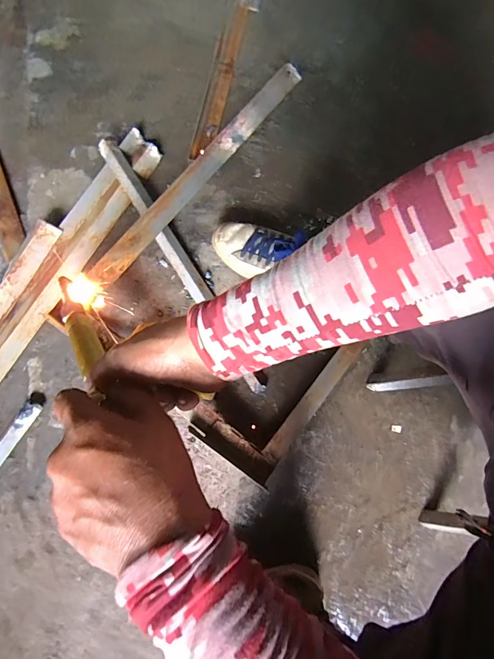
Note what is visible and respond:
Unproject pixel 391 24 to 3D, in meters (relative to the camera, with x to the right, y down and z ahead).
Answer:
(0.333, -0.707, 0.823)

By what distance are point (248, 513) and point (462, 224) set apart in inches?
25.30

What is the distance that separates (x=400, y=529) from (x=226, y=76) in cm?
98.6

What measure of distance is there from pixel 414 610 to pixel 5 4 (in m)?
1.52

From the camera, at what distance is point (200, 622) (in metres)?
0.19

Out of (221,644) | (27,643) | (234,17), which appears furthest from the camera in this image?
(234,17)

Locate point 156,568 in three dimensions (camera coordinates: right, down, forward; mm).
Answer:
(-46, 120, 194)

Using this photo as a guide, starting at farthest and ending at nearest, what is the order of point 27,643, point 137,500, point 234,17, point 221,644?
1. point 234,17
2. point 27,643
3. point 137,500
4. point 221,644

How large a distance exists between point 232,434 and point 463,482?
0.45 meters

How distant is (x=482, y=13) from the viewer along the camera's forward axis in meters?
0.85

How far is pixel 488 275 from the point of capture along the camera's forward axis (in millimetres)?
191

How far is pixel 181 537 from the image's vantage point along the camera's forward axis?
0.20 m

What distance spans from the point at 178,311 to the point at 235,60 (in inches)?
22.68

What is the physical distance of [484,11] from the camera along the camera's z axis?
0.85 meters

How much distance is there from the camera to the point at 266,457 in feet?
2.13

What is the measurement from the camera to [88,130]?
781mm

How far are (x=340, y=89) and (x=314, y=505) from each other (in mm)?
854

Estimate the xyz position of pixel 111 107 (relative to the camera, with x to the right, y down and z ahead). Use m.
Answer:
(-0.294, -0.485, 0.786)

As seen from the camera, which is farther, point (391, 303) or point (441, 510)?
point (441, 510)

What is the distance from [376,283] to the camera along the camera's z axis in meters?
0.21

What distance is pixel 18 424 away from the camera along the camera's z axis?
2.205 feet

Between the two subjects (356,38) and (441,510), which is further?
(356,38)

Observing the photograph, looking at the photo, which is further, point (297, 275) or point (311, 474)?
point (311, 474)
